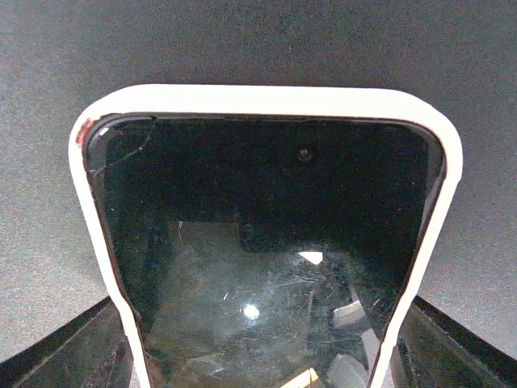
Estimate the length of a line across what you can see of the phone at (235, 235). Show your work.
True size ≈ 8.6 cm
Edge pixels: (91, 235), (436, 237)
Size in pixels = √((436 - 91)² + (237 - 235)²) = 345 px
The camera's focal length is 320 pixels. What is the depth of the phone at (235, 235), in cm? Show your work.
Distance = focal length · true size / size in pixels = 320 · 8.6 / 345 = 8.0 cm
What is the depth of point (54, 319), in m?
0.103
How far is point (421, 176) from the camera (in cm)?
7.2
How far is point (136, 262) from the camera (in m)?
0.081
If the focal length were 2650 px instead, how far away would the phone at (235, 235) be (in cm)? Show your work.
Distance = focal length · true size / size in pixels = 2650 · 8.6 / 345 = 66.1 cm
